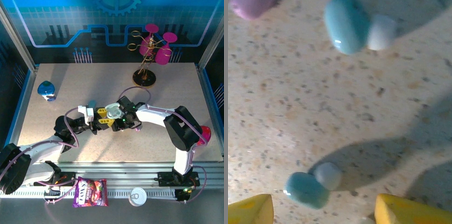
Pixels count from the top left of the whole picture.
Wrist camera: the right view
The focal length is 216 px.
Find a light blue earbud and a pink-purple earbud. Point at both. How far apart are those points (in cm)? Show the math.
Light blue earbud: pixel (307, 190), depth ≈ 9.5 cm
Pink-purple earbud: pixel (252, 1), depth ≈ 8.9 cm
Difference across the image ≈ 8.3 cm
Depth difference = 9.5 − 8.9 = 0.6 cm
Total distance = √(difference across the image² + depth difference²) = √(8.3² + 0.6²) = 8.3 cm
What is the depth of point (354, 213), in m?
0.10
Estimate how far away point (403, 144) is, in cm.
8.9
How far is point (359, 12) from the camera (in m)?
0.07
